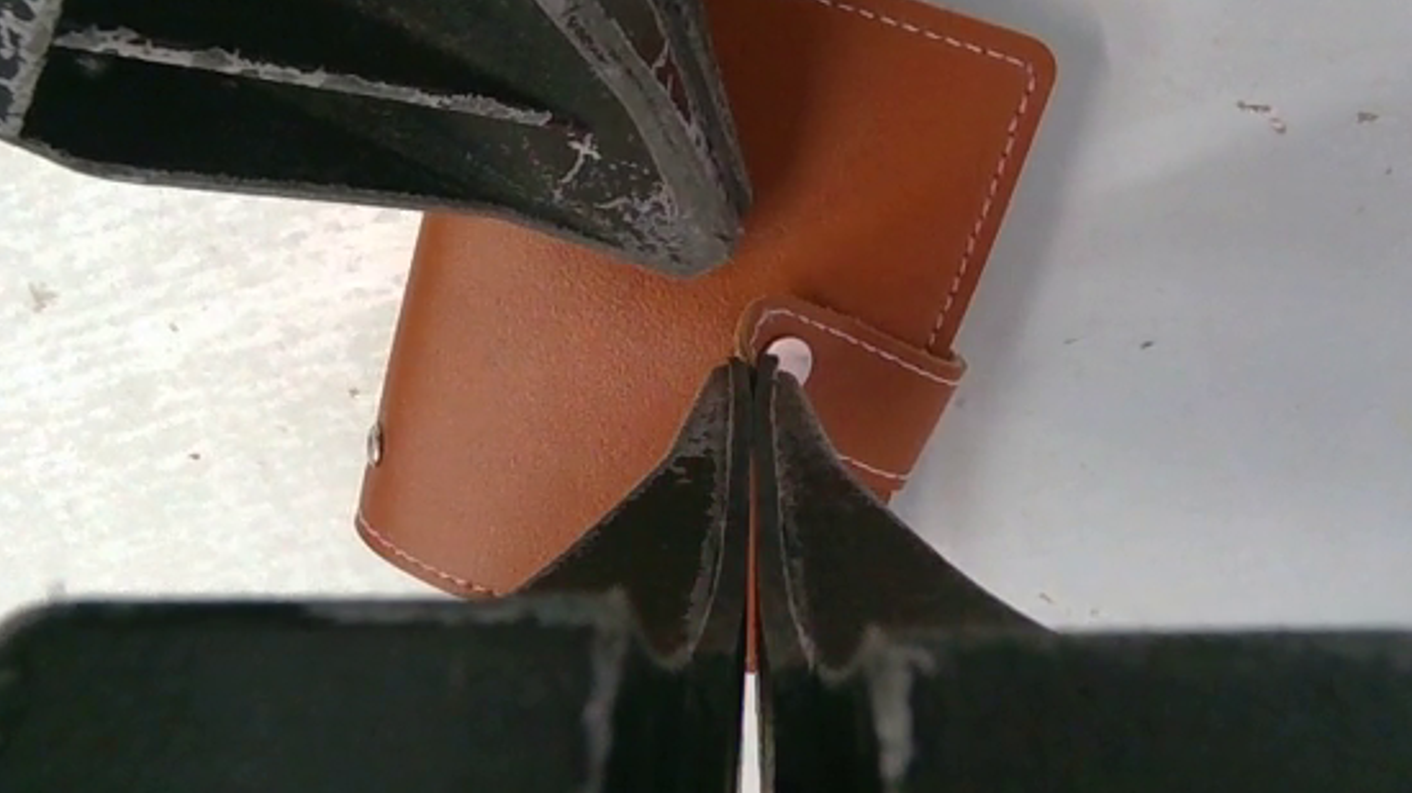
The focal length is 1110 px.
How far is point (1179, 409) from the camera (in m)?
0.177
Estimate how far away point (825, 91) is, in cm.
14.6
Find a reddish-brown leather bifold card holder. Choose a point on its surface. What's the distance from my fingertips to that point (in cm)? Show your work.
Where the fingertips would meet: at (752, 390), depth ≈ 14.9 cm
Reddish-brown leather bifold card holder: at (560, 347), depth ≈ 16.1 cm
Forward = object depth - fingertip depth = 16.1 - 14.9 = 1.2 cm
Right of the fingertips ≈ -2.8 cm
Down from the fingertips ≈ -0.5 cm
Distance = √(forward² + right² + down²) = √(1.2² + (-2.8)² + (-0.5)²) = 3.1 cm
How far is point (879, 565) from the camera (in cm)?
8.2
